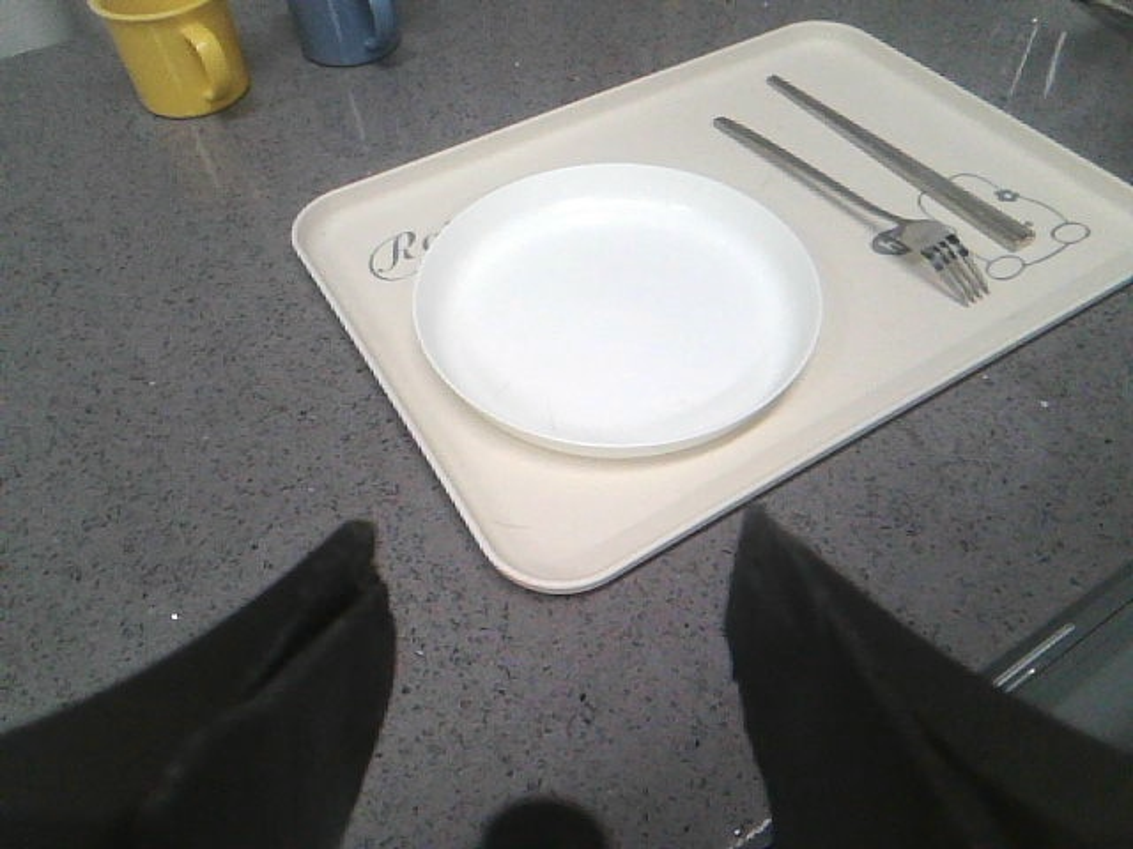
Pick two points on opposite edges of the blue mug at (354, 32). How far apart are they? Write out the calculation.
Actual span ≈ 6.5 cm
Opposite edges: (298, 32), (399, 32)
Span in the image = 399 - 298 = 101 px
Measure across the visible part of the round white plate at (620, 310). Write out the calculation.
Actual span ≈ 18.0 cm
Opposite edges: (415, 310), (820, 310)
Span in the image = 820 - 415 = 405 px
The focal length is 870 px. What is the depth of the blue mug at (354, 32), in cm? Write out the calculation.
Depth = focal length · actual span / span in the image = 870 · 6.5 / 101 = 56.0 cm
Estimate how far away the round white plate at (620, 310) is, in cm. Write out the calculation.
Depth = focal length · actual span / span in the image = 870 · 18.0 / 405 = 38.7 cm
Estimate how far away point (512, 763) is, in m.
0.28
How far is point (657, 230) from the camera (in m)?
0.44
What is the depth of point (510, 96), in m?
0.53
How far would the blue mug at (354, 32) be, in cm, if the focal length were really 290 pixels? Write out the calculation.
Depth = focal length · actual span / span in the image = 290 · 6.5 / 101 = 18.7 cm
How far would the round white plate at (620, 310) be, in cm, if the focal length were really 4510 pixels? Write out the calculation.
Depth = focal length · actual span / span in the image = 4510 · 18.0 / 405 = 200.4 cm
